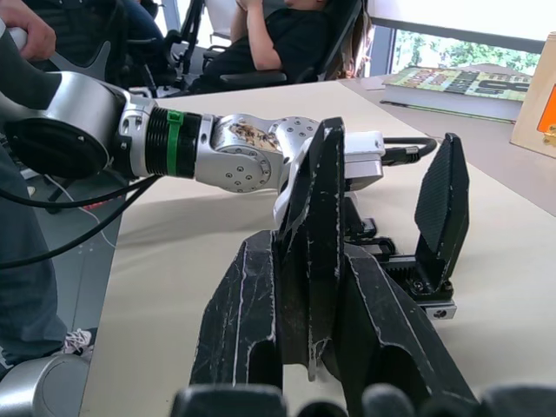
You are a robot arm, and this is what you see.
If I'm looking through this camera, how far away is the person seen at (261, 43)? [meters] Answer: 1.206 meters.
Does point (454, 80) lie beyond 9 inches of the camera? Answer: Yes.
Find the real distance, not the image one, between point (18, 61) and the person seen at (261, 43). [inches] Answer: 43.3 inches.
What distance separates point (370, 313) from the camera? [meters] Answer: 0.062 meters.
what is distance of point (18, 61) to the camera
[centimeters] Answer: 22.7 centimeters.
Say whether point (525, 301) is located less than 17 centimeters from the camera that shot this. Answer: No.
